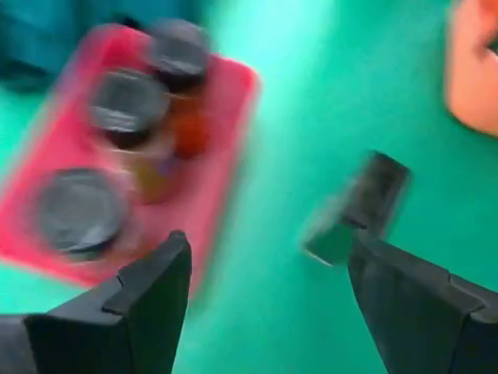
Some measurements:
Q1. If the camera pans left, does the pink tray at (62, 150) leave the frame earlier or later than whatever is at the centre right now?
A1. later

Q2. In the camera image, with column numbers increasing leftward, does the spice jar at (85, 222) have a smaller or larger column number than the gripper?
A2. larger

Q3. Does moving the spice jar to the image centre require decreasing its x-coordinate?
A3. no

